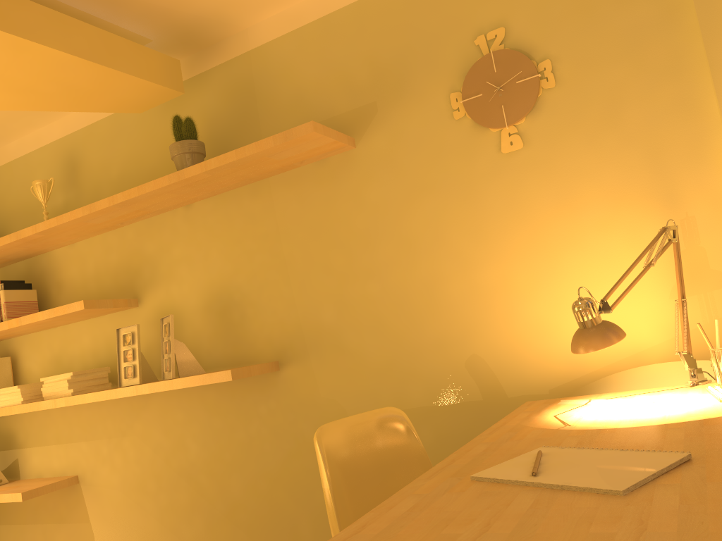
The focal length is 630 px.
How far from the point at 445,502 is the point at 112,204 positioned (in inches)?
83.1

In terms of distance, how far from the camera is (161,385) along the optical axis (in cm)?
248

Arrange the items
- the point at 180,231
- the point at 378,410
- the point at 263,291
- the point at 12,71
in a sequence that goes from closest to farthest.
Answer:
the point at 378,410 < the point at 12,71 < the point at 263,291 < the point at 180,231

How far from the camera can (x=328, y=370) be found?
2.47 metres

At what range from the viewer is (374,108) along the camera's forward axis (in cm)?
239

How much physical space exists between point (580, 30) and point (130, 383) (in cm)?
226

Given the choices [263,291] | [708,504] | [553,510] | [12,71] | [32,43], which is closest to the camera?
[708,504]

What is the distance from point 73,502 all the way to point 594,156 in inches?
115

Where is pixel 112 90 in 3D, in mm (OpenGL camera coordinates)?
(-998, 723, -2511)

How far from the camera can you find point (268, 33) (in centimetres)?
263

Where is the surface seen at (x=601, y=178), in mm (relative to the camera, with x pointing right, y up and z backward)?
(770, 294, -1999)

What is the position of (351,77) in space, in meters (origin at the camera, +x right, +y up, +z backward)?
(-0.04, 0.75, -2.44)

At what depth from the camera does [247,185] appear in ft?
8.77

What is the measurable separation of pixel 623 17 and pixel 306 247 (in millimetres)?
1381

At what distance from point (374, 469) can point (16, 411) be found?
1982mm

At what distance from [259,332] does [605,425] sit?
1.57m

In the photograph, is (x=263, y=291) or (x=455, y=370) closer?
(x=455, y=370)

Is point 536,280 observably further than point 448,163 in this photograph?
No

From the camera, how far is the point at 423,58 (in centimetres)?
230

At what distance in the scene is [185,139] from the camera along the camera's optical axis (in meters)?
2.57

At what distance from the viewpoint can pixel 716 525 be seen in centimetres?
73

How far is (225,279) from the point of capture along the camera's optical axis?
8.93 ft
